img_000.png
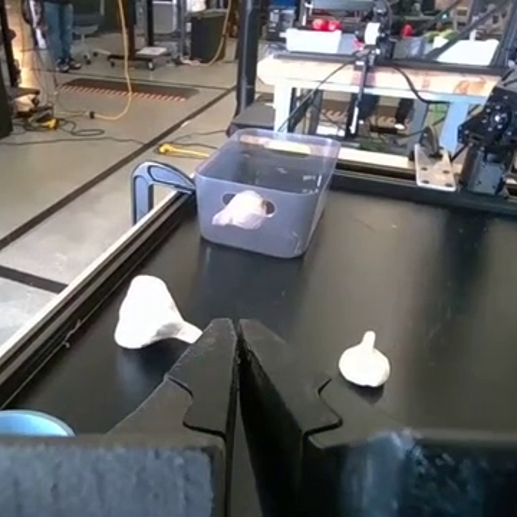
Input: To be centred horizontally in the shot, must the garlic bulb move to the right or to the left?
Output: left
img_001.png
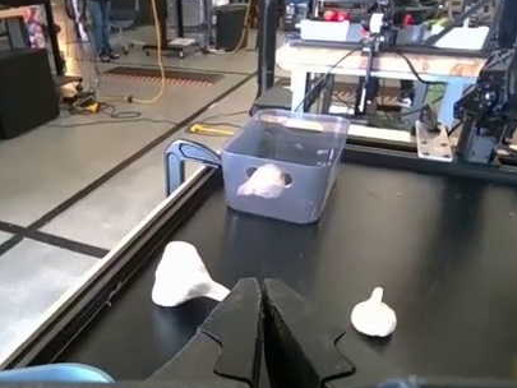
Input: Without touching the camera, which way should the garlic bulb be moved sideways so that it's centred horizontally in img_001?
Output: left
